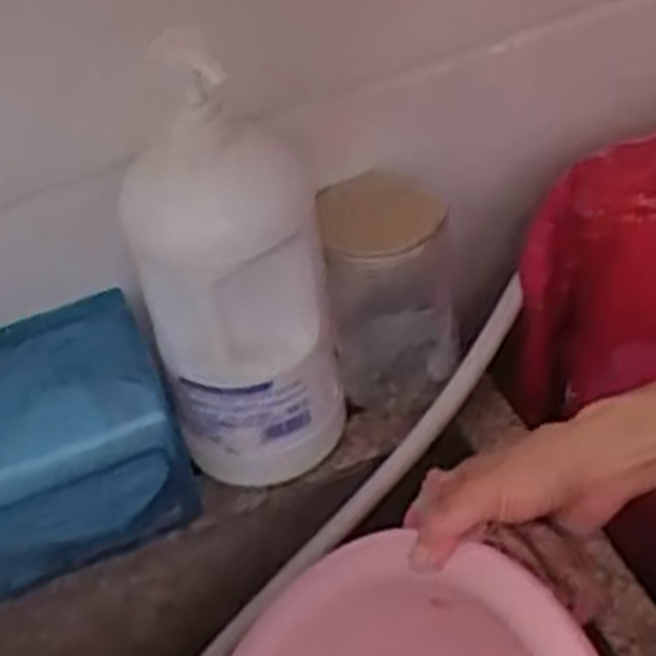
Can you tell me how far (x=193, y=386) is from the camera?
0.68 meters

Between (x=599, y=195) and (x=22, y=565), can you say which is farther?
(x=599, y=195)

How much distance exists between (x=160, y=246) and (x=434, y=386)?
0.26 meters

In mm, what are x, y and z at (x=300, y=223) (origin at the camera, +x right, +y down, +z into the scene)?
(-16, -63, 647)

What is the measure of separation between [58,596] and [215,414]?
16.1cm

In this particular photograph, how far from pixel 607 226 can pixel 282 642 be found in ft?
1.14

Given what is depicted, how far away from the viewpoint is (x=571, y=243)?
764 mm

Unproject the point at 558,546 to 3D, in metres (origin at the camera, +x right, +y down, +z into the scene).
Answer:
(0.116, 0.110, 0.548)

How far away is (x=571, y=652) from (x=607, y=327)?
295mm

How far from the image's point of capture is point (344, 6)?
2.467 ft

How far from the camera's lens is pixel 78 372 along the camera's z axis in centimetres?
66.2

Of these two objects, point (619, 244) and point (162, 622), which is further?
point (162, 622)

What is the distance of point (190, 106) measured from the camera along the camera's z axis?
1.956ft

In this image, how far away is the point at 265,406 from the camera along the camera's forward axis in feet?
2.23

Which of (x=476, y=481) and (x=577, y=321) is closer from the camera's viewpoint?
(x=476, y=481)

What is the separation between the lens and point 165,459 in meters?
0.67

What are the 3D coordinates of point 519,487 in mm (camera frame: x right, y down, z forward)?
(96, 80, 544)

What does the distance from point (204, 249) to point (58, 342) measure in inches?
4.76

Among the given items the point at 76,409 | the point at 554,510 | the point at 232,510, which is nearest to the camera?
the point at 554,510

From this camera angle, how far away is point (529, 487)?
0.54m

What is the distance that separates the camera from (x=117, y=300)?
0.72 meters

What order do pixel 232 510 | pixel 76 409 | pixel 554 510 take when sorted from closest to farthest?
1. pixel 554 510
2. pixel 76 409
3. pixel 232 510
